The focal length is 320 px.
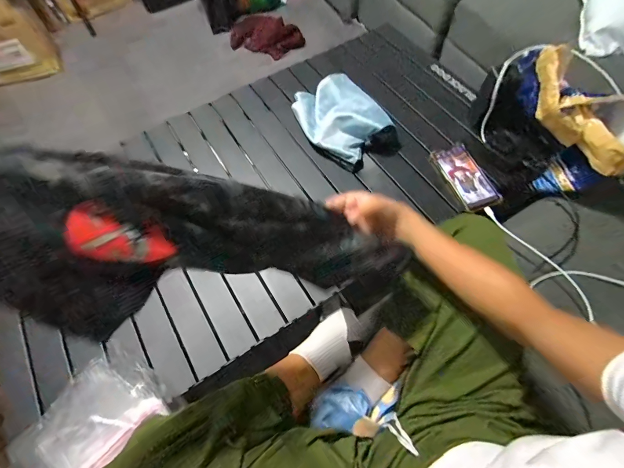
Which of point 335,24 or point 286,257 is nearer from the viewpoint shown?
point 286,257

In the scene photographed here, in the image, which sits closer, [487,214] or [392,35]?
[487,214]

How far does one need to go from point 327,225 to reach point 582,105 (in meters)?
0.648

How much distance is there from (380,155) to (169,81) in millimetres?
1800

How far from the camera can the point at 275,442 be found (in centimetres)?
43.6

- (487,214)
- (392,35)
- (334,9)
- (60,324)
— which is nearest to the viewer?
(60,324)

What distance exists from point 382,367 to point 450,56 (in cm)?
119.1

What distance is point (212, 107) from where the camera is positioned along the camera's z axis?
823 millimetres

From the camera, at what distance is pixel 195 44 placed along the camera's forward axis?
1.867 metres

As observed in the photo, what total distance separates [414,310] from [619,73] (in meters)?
1.033

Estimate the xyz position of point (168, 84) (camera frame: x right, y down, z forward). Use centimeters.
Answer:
(-89.5, -93.2, 199.5)

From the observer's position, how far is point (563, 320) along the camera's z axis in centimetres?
35.3

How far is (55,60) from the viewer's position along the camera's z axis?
155.5cm

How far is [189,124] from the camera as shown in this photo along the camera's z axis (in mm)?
795

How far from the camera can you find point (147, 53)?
6.285ft

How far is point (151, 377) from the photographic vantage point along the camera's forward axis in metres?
0.534

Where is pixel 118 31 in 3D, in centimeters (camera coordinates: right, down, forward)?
(-110.7, -115.6, 183.4)

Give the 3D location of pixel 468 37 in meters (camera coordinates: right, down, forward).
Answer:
(0.557, -0.700, 1.143)

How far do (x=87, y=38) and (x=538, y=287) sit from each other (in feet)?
7.915

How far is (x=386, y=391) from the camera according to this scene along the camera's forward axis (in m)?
0.543

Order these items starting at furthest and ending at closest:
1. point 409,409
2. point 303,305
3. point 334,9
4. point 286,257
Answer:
point 334,9
point 303,305
point 409,409
point 286,257

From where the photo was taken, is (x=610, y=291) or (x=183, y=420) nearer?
(x=183, y=420)

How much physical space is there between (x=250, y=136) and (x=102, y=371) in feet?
1.827
